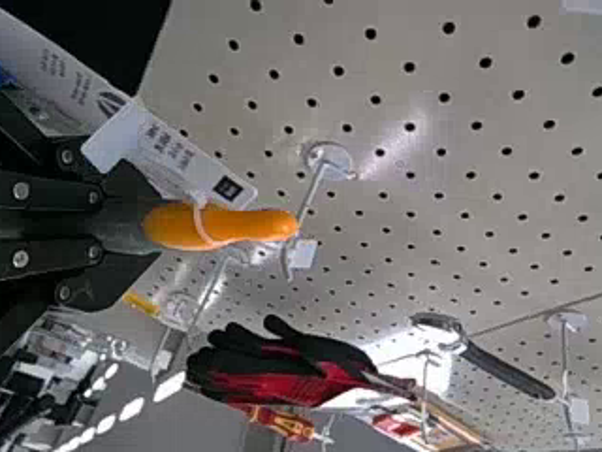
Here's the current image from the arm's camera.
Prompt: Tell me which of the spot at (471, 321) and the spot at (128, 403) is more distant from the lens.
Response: spot at (128, 403)

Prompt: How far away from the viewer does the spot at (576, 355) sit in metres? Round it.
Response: 0.42

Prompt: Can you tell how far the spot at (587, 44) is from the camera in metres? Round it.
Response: 0.20

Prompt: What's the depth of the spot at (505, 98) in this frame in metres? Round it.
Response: 0.23

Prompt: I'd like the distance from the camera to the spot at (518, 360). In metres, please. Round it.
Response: 0.46

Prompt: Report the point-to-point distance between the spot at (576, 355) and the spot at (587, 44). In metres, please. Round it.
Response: 0.36

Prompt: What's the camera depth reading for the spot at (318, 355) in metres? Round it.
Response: 0.35

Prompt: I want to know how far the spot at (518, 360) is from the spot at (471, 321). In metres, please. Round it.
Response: 0.10

